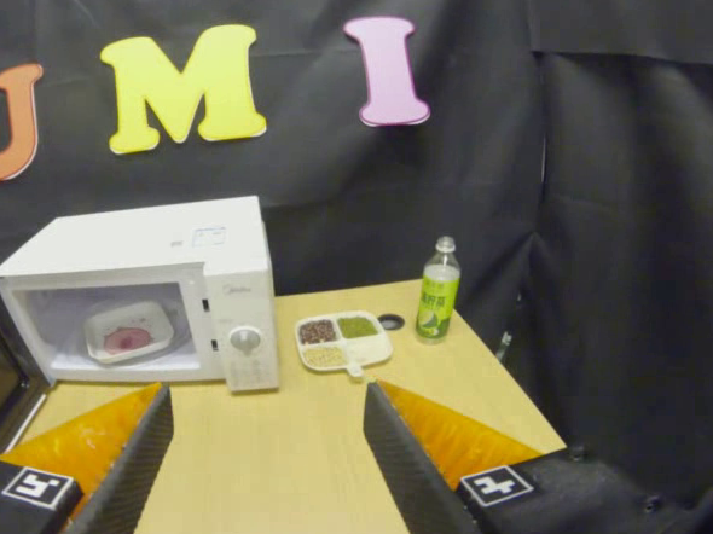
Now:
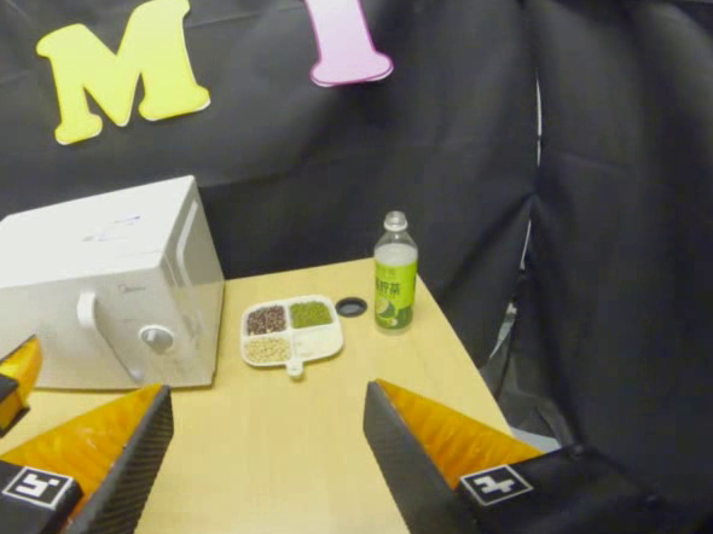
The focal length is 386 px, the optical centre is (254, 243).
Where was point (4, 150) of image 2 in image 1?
[51, 152]
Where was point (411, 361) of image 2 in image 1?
[450, 368]
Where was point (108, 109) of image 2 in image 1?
[167, 124]
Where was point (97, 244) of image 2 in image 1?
[188, 249]
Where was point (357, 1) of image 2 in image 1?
[404, 50]
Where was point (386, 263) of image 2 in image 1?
[435, 280]
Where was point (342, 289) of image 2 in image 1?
[380, 307]
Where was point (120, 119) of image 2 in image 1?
[178, 135]
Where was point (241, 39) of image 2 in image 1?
[300, 74]
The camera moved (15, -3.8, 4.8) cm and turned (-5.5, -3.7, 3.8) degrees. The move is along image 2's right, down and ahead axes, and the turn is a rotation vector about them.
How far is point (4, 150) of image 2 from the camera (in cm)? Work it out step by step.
Match in image 1: (51, 152)
Lens distortion: too large to triangulate
Depth by eye ≈ 74.1 cm
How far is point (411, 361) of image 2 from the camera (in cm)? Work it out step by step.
Match in image 1: (450, 368)
Lens distortion: too large to triangulate
Depth by eye ≈ 50.2 cm
